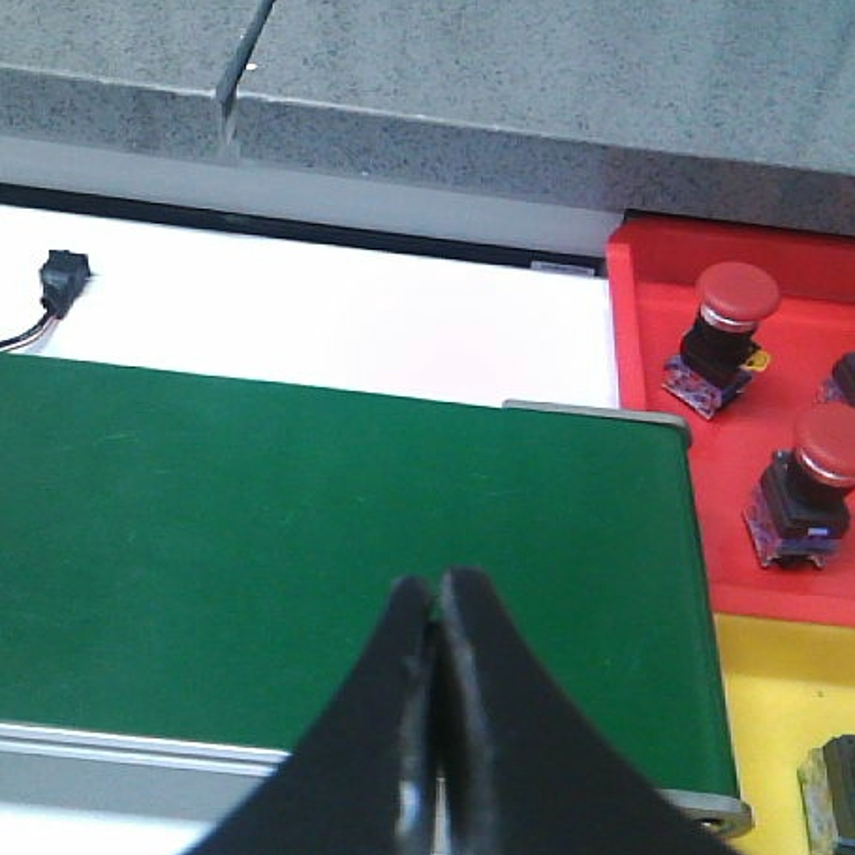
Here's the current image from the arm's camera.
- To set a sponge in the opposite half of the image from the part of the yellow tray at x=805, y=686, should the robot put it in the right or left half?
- Left
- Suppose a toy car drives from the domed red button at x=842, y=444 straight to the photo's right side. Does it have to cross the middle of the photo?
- No
